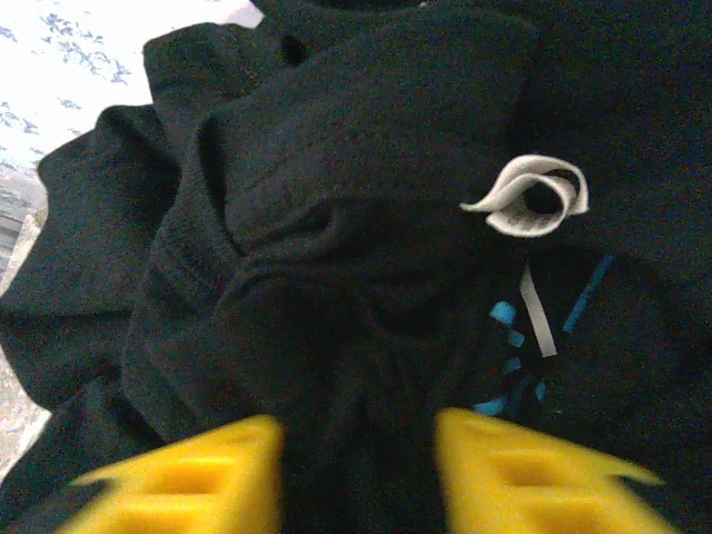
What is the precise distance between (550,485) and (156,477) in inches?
2.52

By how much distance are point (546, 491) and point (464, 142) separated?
61 mm

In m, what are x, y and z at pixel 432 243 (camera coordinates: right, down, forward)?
(0.015, -0.005, 0.086)

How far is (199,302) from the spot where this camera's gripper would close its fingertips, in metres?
0.045

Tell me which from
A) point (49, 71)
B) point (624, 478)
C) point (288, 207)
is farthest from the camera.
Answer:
point (49, 71)

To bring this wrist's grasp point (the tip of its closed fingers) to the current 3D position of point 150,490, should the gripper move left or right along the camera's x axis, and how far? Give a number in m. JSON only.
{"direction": "left", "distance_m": 0.032}

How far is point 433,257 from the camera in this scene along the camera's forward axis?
0.087m

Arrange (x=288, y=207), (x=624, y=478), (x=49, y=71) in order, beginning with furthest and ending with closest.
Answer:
(x=49, y=71)
(x=288, y=207)
(x=624, y=478)

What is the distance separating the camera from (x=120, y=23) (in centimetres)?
20.8

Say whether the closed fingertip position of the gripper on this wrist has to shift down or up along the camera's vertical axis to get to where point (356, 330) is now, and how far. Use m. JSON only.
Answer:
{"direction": "up", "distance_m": 0.022}

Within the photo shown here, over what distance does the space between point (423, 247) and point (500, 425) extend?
1.43 inches

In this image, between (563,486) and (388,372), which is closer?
(563,486)

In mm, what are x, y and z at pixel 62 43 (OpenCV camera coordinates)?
(-154, -117, 225)

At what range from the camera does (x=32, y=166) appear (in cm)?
35.8

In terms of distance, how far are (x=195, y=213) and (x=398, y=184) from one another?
0.146 feet

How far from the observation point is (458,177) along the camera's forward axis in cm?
8.3

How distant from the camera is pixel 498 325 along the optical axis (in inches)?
3.74

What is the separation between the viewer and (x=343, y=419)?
0.291ft

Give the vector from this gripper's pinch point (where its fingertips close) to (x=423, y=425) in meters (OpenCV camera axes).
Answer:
(0.013, -0.001, 0.001)

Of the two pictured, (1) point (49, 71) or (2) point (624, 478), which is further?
(1) point (49, 71)

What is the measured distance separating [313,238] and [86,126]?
290 mm

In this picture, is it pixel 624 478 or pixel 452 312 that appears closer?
pixel 624 478

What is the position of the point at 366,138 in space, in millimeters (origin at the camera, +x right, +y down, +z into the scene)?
(2, -24, 82)

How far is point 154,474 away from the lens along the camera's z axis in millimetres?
67

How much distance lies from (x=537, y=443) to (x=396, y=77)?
0.238 ft

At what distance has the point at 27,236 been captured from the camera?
46.8 centimetres

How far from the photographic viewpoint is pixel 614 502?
0.057 m
